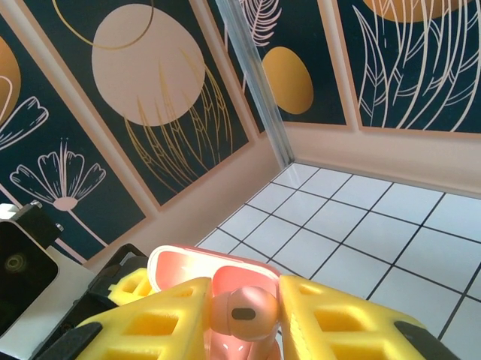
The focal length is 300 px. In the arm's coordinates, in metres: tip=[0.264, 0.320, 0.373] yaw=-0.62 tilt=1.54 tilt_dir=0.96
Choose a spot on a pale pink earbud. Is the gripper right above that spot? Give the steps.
Pale pink earbud: at (244, 313)
Spot straight below the gripper: (246, 292)
Gap right in the image ~ -0.001 m
Gap up in the image ~ -0.008 m
Image right, in the arm's axes = (cos(yaw), sin(yaw)) = (cos(-0.62), sin(-0.62)) = (0.814, -0.581)
Image up, in the arm's axes = (-sin(yaw), cos(yaw)) = (0.581, 0.814)
Move = gap right * image right + gap up * image up = -0.001 * (0.814, -0.581) + (-0.008) * (0.581, 0.814) = (-0.005, -0.006) m
Target = tip + move = (0.264, 0.320) + (-0.005, -0.006) = (0.259, 0.314) m
Distance to move = sqrt((-0.005)**2 + (-0.006)**2) = 0.008 m
Lined up (within 0.02 m)? 0.008 < 0.02, so yes
